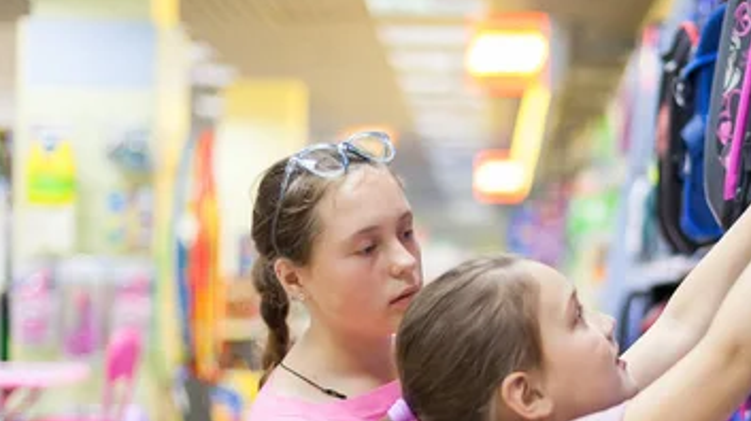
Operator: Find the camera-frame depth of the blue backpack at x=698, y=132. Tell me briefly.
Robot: It's roughly 2.73 meters from the lens.
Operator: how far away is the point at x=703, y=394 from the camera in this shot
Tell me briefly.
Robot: Approximately 1.81 meters.
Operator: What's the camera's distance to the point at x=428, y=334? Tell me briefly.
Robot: Depth: 1.98 meters.
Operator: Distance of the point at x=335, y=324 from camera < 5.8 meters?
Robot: Yes
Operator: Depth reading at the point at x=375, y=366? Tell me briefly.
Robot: I'd estimate 2.52 meters.
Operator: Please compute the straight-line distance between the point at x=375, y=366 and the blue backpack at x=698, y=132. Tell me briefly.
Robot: The distance is about 0.58 meters.
